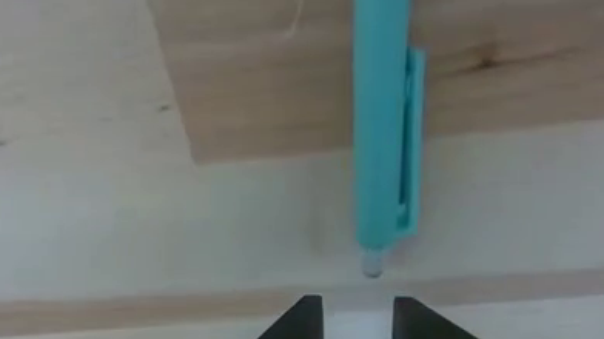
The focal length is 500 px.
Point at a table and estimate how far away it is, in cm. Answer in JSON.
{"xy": [2, 87], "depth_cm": 9.9}
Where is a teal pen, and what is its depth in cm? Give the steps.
Location: (381, 94)
Edges: (353, 112), (422, 112)
Span in the image = 422 - 353 = 69 px
Actual span ≈ 1.3 cm
Depth = focal length · actual span / span in the image = 500 · 1.3 / 69 = 9.4 cm
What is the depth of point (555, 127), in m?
0.097
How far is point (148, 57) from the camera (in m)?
0.094
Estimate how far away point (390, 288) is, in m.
0.121
